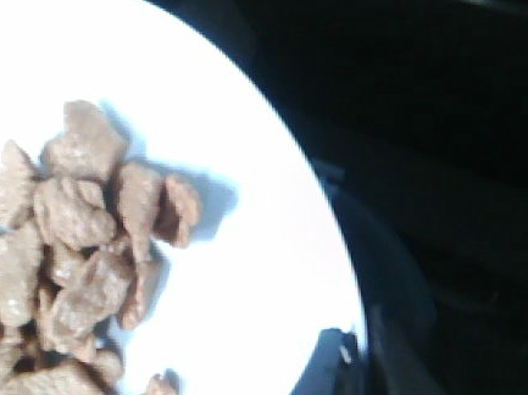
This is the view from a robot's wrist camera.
The real width of the meat at x=88, y=151 is roughly 17mm.
